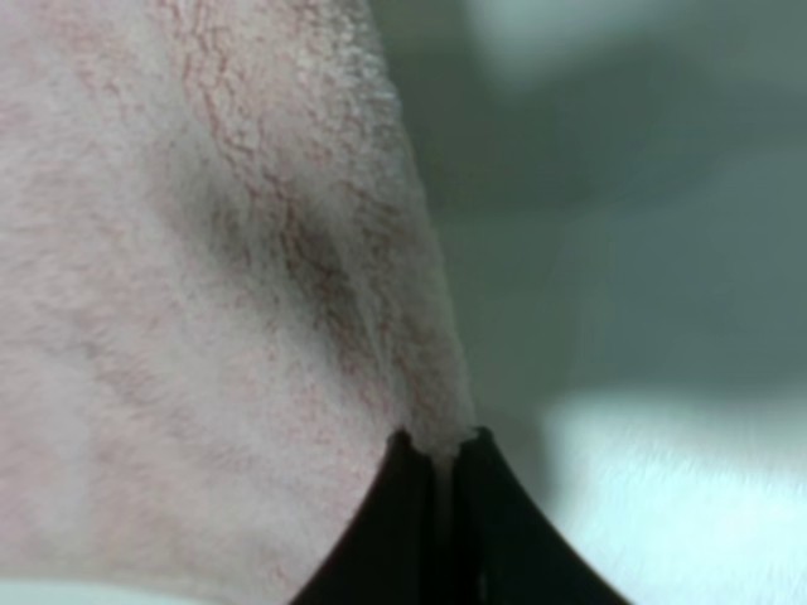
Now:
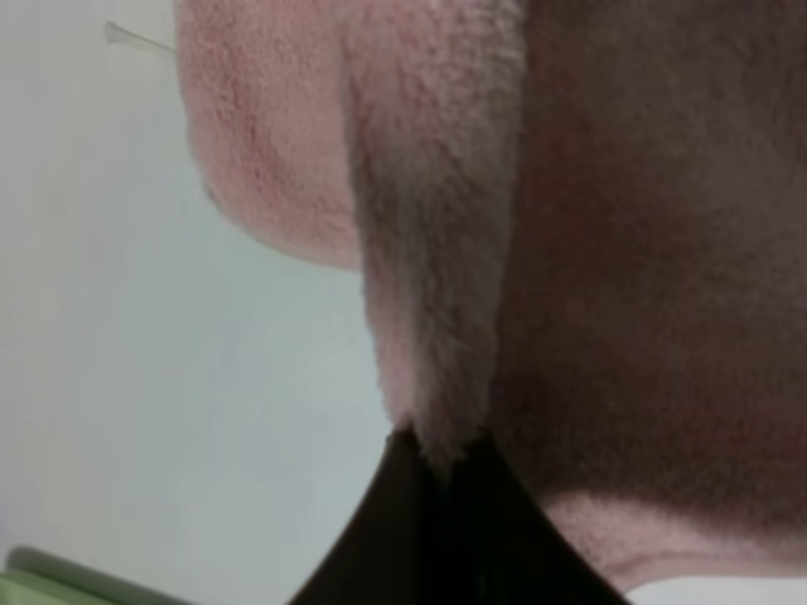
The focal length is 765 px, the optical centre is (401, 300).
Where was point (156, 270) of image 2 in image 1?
out of view
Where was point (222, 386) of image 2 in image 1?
out of view
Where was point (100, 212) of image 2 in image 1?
out of view
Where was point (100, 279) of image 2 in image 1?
out of view
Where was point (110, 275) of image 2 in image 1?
out of view
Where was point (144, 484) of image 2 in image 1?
out of view
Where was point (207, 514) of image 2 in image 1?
out of view
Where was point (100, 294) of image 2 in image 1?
out of view
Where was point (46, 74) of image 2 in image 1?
out of view
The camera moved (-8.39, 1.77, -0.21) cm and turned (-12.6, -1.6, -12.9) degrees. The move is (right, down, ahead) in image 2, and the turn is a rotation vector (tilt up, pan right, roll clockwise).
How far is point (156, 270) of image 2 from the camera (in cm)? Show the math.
Same point in image 1: out of view, so can't triangulate
Depth by eye ≈ 27.2 cm
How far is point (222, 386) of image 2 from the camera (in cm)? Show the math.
Same point in image 1: out of view, so can't triangulate
Depth by eye ≈ 27.7 cm
